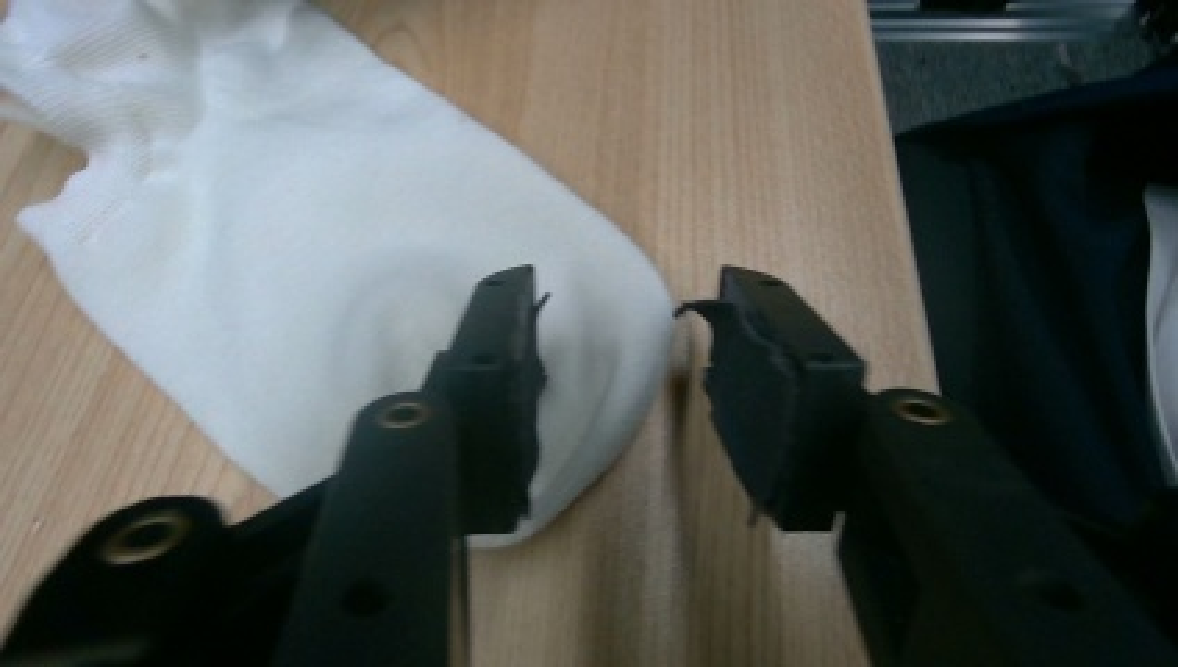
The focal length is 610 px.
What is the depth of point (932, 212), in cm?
22.0
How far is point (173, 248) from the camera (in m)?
0.12
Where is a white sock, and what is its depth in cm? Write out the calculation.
Pixel: (284, 220)
Edges: (187, 413), (418, 83)
Apparent size = sqrt((418 - 187)**2 + (413 - 83)**2) = 403 px
Actual size ~ 8.3 cm
Depth = focal length * actual size / apparent size = 610 * 8.3 / 403 = 12.6 cm
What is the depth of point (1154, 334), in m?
0.18
